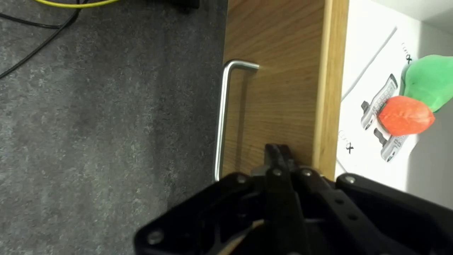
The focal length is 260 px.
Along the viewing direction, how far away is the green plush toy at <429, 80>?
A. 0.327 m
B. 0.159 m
A. 0.327 m
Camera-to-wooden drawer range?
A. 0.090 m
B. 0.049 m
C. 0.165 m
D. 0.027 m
C. 0.165 m
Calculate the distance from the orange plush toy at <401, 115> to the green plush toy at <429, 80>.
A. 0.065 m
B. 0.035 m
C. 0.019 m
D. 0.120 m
A. 0.065 m
